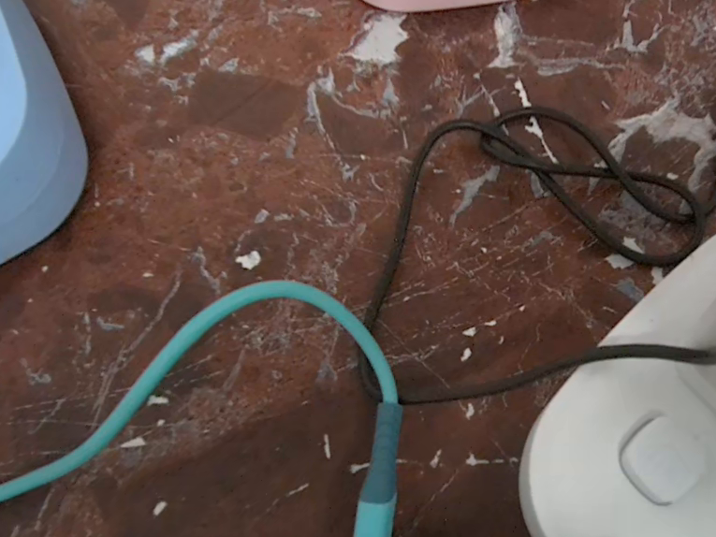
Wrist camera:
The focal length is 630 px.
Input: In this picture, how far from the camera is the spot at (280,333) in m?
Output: 0.179 m
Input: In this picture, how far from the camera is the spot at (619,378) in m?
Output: 0.129 m
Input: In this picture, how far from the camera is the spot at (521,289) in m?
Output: 0.173 m
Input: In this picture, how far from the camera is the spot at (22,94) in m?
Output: 0.176 m
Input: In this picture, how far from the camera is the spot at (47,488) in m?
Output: 0.173 m
